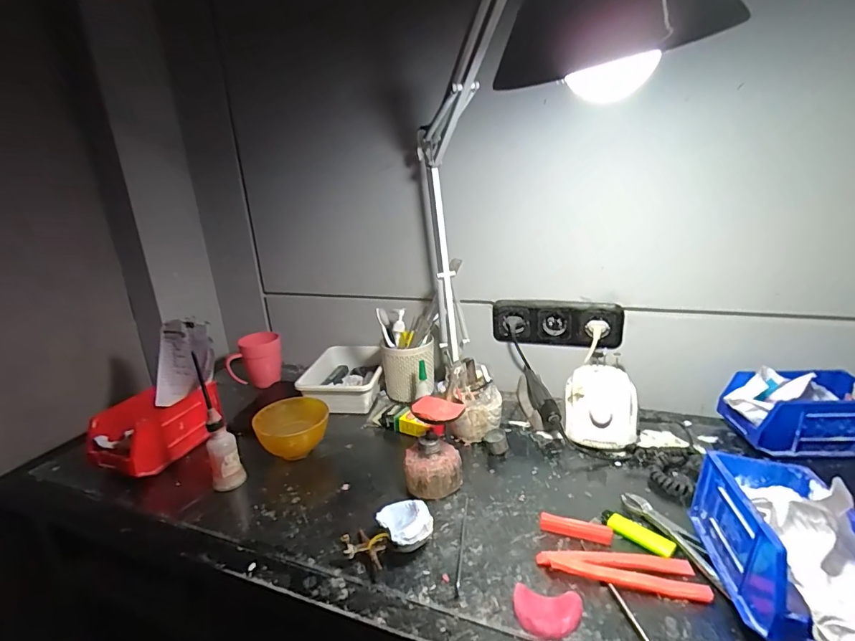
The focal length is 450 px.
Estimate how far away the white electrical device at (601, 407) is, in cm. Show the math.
Opposite edges: (601, 364), (601, 449)
Actual size ≈ 13.6 cm
Apparent size = 449 - 364 = 85 px
Depth = focal length · actual size / apparent size = 450 · 13.6 / 85 = 72.0 cm
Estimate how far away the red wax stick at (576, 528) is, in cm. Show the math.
Opposite edges: (538, 520), (613, 537)
Actual size ≈ 8.8 cm
Apparent size = √((613 - 538)² + (537 - 520)²) = 77 px
Depth = focal length · actual size / apparent size = 450 · 8.8 / 77 = 51.4 cm
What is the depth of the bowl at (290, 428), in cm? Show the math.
Opposite edges: (251, 424), (328, 424)
Actual size ≈ 12.0 cm
Apparent size = 328 - 251 = 77 px
Depth = focal length · actual size / apparent size = 450 · 12.0 / 77 = 70.1 cm
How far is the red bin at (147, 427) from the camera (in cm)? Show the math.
Opposite edges: (90, 459), (205, 403)
Actual size ≈ 20.6 cm
Apparent size = √((205 - 90)² + (459 - 403)²) = 128 px
Depth = focal length · actual size / apparent size = 450 · 20.6 / 128 = 72.4 cm
